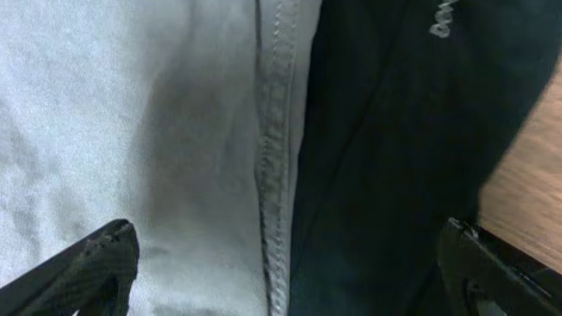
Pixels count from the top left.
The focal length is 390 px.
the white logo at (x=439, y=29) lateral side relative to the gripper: right
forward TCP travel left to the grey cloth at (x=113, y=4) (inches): 2.9
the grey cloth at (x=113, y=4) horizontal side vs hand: left
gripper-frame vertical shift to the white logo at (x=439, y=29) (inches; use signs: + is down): -1.1
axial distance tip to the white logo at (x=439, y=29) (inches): 3.7
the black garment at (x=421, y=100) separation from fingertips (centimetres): 9.3
